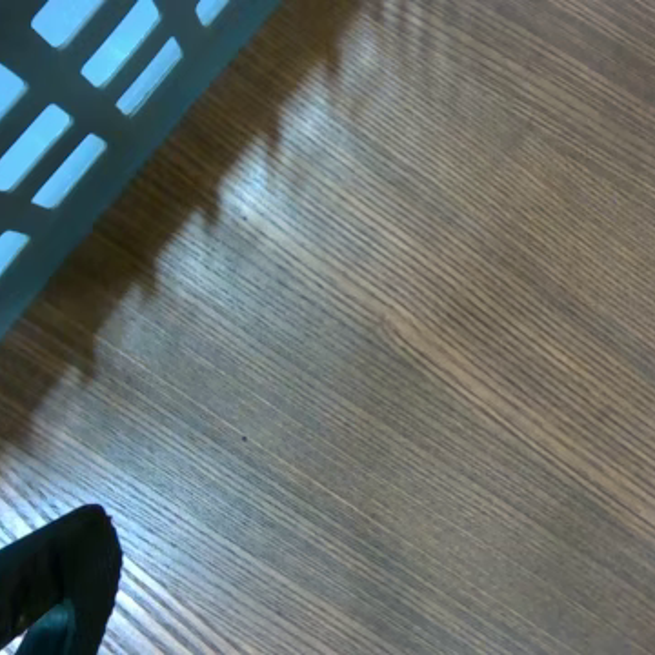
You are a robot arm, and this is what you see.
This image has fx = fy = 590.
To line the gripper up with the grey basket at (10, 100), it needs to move 9.4 centimetres to the left.
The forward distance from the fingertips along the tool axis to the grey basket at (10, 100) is 7.5 centimetres.
